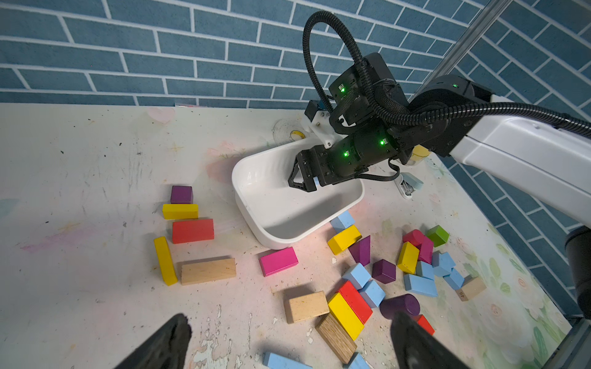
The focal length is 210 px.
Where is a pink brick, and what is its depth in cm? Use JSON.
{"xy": [280, 260], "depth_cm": 33.7}
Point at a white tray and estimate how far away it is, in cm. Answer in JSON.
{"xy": [284, 213], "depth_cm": 39.8}
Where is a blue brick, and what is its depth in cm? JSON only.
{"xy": [89, 32], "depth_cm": 33.1}
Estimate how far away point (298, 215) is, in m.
0.406
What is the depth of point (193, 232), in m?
0.324
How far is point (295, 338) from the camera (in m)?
0.302
